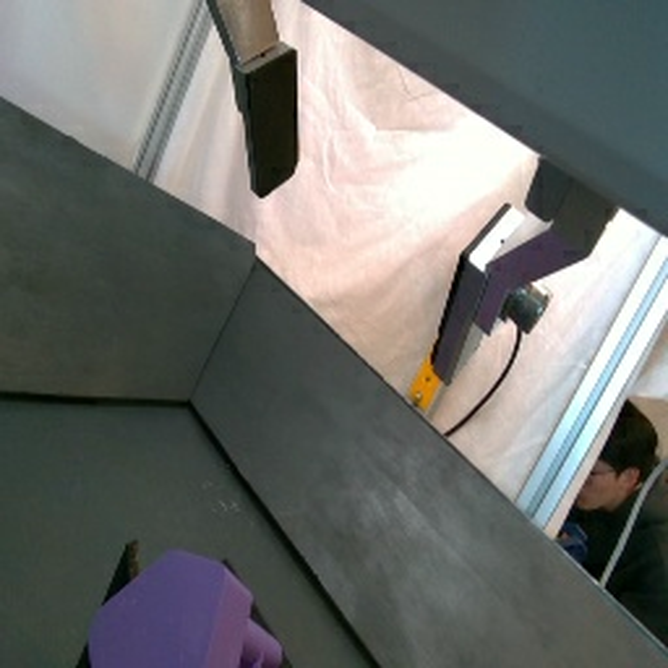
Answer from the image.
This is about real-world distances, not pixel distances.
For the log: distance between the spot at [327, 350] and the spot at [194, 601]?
420 mm
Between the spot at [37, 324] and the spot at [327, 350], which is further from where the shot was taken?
the spot at [327, 350]
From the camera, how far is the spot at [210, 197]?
874 mm
